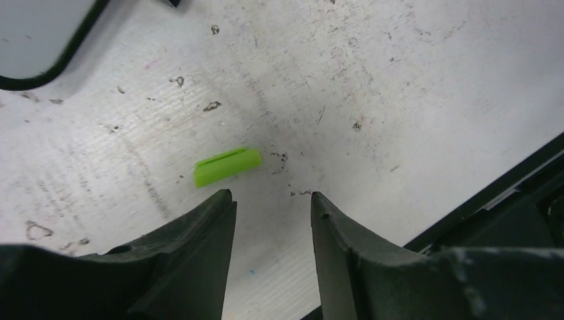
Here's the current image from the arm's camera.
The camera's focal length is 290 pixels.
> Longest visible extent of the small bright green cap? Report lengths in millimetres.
43 mm.
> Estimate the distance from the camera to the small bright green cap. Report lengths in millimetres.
175 mm.
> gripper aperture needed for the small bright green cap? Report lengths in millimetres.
15 mm.
